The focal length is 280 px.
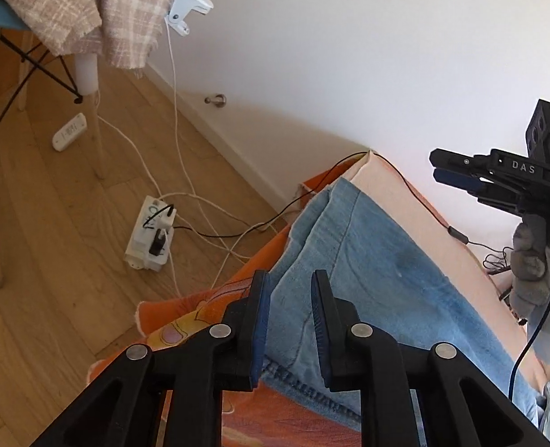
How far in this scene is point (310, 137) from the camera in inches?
29.83

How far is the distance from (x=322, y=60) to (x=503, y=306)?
83.2cm

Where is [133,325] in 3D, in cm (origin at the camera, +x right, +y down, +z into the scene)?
(-27.1, 19.7, 45.2)

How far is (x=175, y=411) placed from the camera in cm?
4.9

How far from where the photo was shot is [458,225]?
627 millimetres

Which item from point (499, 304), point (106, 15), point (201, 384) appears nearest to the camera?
point (201, 384)

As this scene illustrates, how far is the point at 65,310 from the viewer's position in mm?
383

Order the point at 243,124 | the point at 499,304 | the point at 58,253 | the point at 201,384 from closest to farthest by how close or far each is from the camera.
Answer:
the point at 201,384, the point at 58,253, the point at 499,304, the point at 243,124

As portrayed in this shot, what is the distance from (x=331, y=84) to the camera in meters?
0.67

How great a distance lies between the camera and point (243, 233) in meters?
0.77

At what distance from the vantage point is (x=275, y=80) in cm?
74.3

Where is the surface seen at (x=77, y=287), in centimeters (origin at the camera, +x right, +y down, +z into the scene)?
(-37.9, 12.7, 42.2)

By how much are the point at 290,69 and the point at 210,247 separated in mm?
542

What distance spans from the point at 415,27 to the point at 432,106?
218 millimetres

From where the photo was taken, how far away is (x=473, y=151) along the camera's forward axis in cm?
54.7

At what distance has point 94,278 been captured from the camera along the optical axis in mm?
456

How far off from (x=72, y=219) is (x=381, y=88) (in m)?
0.80

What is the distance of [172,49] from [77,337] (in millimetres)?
1036

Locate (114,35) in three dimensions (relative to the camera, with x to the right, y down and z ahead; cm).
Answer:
(-17.3, -19.1, 20.2)

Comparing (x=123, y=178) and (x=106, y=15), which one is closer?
(x=106, y=15)

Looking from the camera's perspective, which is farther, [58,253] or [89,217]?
[89,217]

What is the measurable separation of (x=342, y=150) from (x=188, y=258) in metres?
0.49
